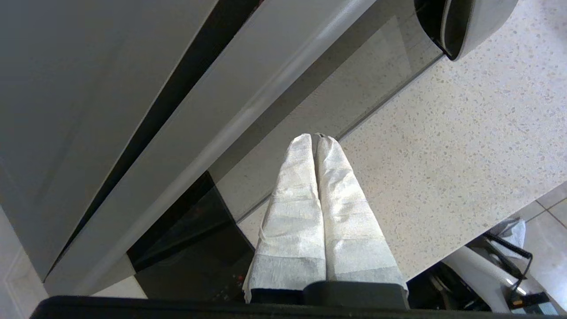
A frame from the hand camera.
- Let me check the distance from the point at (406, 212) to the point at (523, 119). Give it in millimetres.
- 167 mm
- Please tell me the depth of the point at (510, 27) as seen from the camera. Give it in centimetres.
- 30.8 cm
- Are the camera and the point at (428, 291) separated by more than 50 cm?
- yep
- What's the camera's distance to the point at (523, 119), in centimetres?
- 31.2 cm
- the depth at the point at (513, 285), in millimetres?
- 782 mm
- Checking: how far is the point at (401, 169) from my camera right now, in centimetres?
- 37.4 cm
